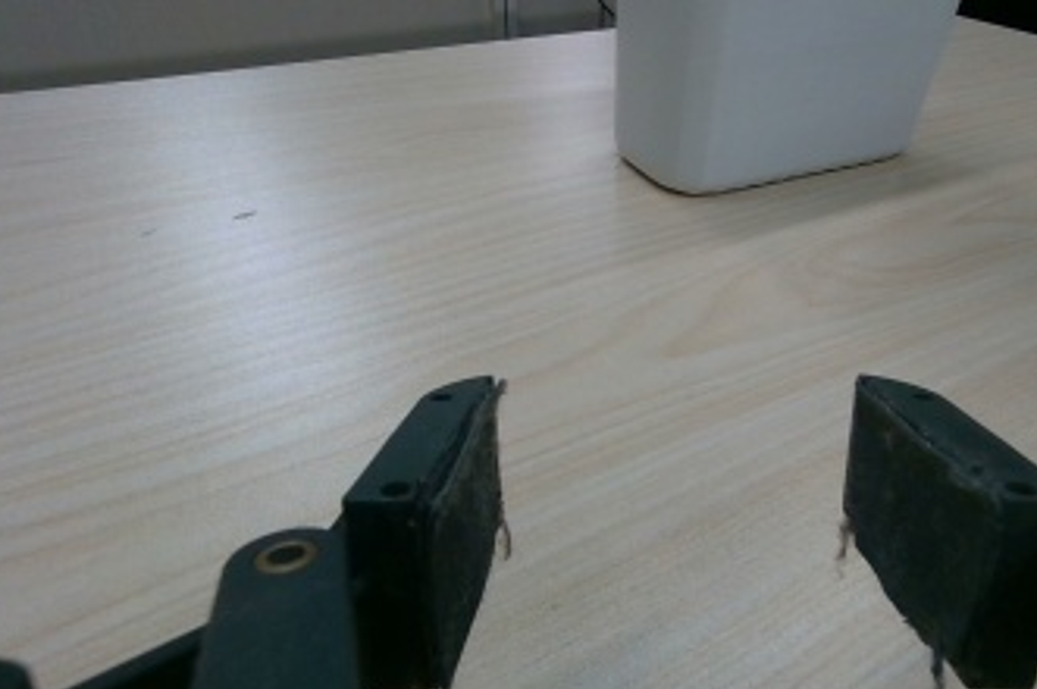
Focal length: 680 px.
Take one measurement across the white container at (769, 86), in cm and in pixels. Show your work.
Physical size ≈ 13.7 cm
Opposite edges: (618, 97), (922, 97)
Apparent size = 922 - 618 = 304 px
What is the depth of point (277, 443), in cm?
16.9
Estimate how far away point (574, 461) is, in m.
0.169
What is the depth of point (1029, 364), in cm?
20.7
